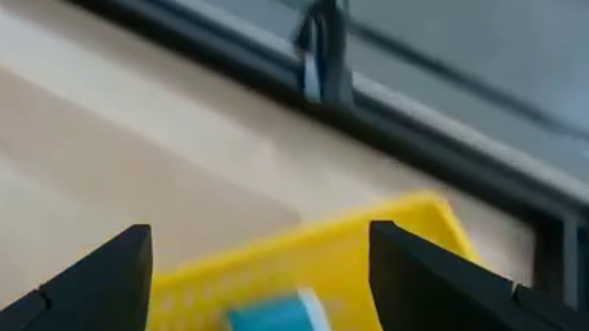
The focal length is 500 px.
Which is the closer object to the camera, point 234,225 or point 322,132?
point 234,225

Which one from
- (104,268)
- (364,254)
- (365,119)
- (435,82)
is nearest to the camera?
(104,268)

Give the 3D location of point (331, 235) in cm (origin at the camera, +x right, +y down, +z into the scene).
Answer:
(1.2, 2.4, 17.6)

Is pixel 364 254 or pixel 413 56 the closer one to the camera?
pixel 364 254

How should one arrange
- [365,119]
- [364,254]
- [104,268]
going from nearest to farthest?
[104,268] → [364,254] → [365,119]

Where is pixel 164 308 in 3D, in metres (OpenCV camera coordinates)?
(-0.042, 0.046, 0.157)

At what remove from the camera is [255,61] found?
0.255 metres

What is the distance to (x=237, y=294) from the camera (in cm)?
17.1

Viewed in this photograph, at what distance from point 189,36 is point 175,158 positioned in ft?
0.214

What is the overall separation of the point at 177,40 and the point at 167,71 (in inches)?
0.65

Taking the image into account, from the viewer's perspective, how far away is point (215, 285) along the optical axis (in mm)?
163

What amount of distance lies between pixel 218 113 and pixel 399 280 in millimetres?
174

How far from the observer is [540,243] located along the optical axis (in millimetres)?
273

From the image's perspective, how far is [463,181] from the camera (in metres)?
0.268

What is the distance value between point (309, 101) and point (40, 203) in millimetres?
132

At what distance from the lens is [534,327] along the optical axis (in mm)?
67

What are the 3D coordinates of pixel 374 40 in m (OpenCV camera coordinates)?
(0.255, -0.406, 1.693)

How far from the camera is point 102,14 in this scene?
25.4 cm

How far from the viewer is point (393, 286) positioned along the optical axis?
0.315 ft

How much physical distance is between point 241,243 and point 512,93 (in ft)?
5.729

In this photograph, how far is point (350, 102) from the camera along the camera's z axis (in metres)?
0.252

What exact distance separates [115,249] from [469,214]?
0.218 meters

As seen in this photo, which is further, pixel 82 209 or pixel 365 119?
pixel 365 119
